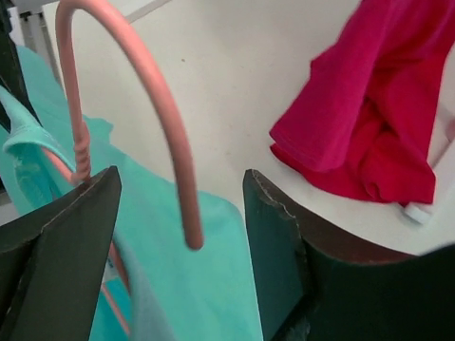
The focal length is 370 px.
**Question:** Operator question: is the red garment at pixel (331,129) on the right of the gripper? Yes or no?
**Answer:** yes

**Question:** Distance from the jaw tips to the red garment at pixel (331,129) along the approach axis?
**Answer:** ~14.7 centimetres

